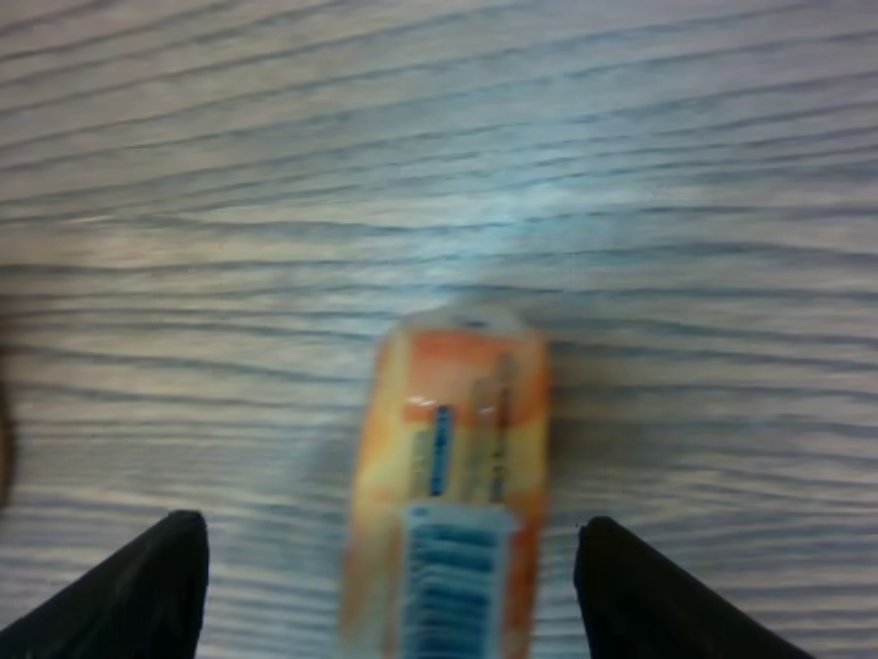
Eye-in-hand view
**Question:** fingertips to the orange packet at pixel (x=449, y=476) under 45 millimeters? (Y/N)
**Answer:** Y.

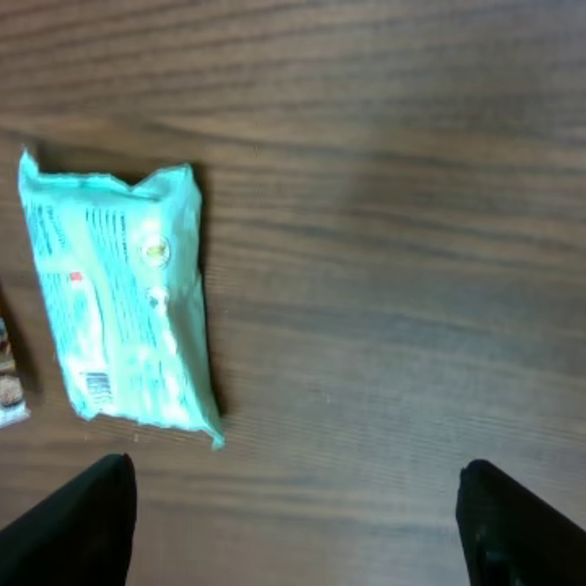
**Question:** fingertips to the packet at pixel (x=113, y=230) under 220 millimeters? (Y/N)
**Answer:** Y.

